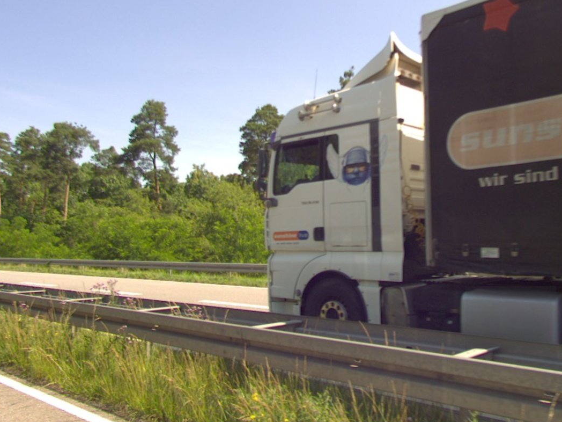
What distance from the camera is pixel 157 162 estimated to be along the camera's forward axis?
2233 inches

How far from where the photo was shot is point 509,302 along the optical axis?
17.4 feet

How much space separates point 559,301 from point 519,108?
1907mm

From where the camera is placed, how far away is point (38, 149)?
2933 inches

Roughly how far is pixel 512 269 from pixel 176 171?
55305 millimetres

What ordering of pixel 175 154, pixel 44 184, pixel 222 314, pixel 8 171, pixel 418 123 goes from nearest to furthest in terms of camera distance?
pixel 418 123 < pixel 222 314 < pixel 175 154 < pixel 44 184 < pixel 8 171

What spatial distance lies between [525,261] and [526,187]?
2.34ft

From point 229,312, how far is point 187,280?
947 centimetres

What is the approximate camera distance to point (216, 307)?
41.9 ft

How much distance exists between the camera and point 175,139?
195ft

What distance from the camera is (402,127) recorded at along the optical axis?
6723 mm

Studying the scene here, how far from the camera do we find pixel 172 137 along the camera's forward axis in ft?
195

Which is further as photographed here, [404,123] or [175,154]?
[175,154]

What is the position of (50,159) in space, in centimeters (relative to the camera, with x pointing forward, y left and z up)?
(6864, 2828, 606)

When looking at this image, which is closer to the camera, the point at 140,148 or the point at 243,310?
the point at 243,310

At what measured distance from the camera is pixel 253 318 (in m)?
10.7

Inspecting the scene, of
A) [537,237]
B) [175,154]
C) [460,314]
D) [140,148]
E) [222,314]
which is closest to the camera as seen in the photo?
[537,237]

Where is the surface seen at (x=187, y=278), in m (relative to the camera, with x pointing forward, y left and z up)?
(21.17, 3.60, -2.60)

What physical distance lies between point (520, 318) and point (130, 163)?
5430 cm

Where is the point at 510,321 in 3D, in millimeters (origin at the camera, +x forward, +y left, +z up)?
(5321, -2367, -1104)

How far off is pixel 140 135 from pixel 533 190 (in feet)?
179

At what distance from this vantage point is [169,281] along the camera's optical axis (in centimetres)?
2189
